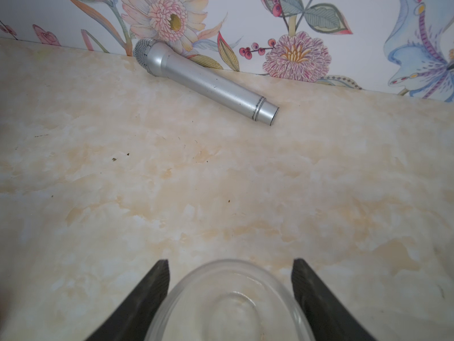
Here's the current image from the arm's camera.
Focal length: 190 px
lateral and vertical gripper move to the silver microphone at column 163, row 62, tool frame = 10 centimetres left and 9 centimetres up.
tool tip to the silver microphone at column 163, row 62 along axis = 25 centimetres.
